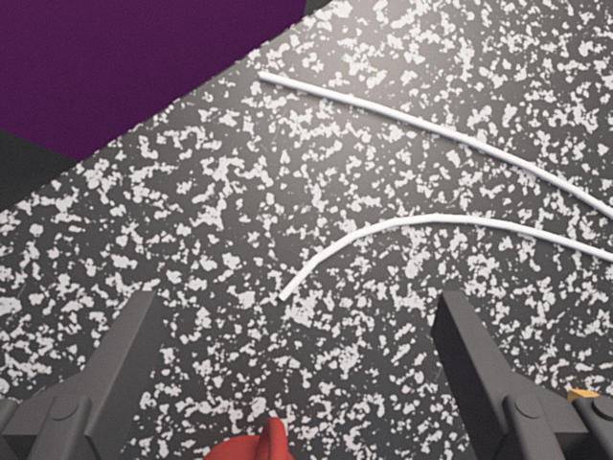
Question: Estimate the distance from the camera to the surface at (427,325). Give it in centimeters. Answer in a sentence.
Answer: The z-distance from the camera to the surface at (427,325) is 29.7 cm.

Question: Estimate how far from the lens the surface at (214,146) is. Give it in centimeters. Answer in a sentence.
Answer: From where the picture was taken, the surface at (214,146) is about 27.9 cm away.

Question: How far does the surface at (400,347) lie from the point of view of this shot? Give it in centimeters. Answer in a sentence.
Answer: The surface at (400,347) has a depth from the camera of 29.4 cm.

Question: From the camera, how far is the surface at (352,136)? Give it in centimeters. Answer in a sentence.
Answer: From the viewpoint of this photo, the surface at (352,136) is 29.1 cm away.

Question: What depth does the camera see the surface at (430,254) at? Give it in centimeters. Answer in a sentence.
Answer: The picture puts the surface at (430,254) at a depth of 29.8 cm.

Question: how far the surface at (214,146) from the surface at (396,44)
Give it in centimeters. Answer in a sentence.
Answer: Measured in 3D, the distance from the surface at (214,146) to the surface at (396,44) is 15.4 cm.

Question: Is the surface at (522,39) less than 18 cm away from where the picture was taken?
Answer: no

